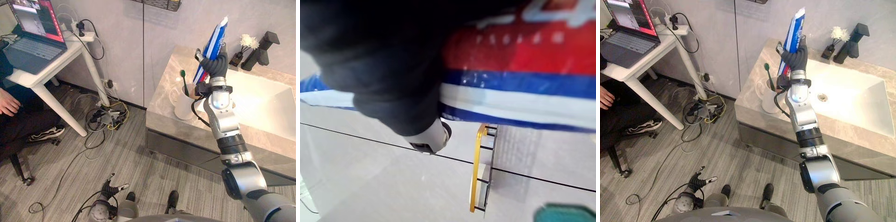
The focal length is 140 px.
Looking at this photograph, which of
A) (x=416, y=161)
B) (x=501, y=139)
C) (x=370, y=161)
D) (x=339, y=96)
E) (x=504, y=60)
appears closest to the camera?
(x=504, y=60)

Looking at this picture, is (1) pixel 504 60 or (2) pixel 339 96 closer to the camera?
(1) pixel 504 60

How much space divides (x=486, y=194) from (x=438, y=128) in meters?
0.360

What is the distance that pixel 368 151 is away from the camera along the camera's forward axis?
2.114 feet

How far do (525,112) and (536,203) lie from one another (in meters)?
0.510

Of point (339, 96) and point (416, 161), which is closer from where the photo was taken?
point (339, 96)

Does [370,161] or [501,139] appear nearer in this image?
[501,139]

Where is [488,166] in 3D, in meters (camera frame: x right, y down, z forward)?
(0.130, 0.146, 0.412)

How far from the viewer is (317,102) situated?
131 mm

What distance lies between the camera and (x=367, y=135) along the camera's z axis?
2.030ft

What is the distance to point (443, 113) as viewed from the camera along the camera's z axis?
0.083m

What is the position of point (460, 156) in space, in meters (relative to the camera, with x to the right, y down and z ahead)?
(0.056, 0.138, 0.477)

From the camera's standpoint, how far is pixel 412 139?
0.296 feet

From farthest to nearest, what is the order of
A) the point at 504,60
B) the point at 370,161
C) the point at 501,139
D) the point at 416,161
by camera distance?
the point at 370,161 → the point at 416,161 → the point at 501,139 → the point at 504,60

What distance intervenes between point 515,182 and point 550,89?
0.467 meters

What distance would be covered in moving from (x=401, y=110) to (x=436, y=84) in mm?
22

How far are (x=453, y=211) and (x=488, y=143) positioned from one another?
0.345 m

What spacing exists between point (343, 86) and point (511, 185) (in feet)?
1.659

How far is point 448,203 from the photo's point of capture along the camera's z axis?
55.6 cm

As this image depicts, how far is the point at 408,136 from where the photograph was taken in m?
0.088

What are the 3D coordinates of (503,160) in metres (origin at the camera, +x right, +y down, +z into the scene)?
(0.180, 0.133, 0.422)

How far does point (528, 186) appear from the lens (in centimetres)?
41.5

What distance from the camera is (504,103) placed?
0.062m
